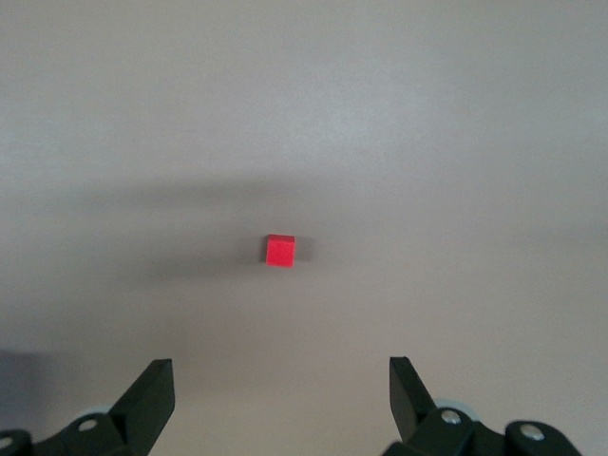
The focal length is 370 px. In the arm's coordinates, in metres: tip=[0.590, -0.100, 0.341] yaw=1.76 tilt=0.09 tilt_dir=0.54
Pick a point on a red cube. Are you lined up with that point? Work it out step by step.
Red cube: pixel (281, 246)
Where the gripper would land: (288, 221)
Error right in the image ≈ -0.009 m
Error up in the image ≈ -0.028 m
Image right, in the arm's axes = (cos(yaw), sin(yaw)) = (cos(1.76), sin(1.76)) = (-0.188, 0.982)
Image up, in the arm's axes = (-sin(yaw), cos(yaw)) = (-0.982, -0.188)
Move = error right * image right + error up * image up = -0.009 * (-0.188, 0.982) + (-0.028) * (-0.982, -0.188) = (0.029, -0.004) m
Goal = tip + move = (0.590, -0.100) + (0.029, -0.004) = (0.619, -0.104) m
Distance to move = sqrt(0.029^2 + (-0.004)^2) = 0.029 m
Lined up (within 0.02 m)? 0.029 >= 0.02, so no
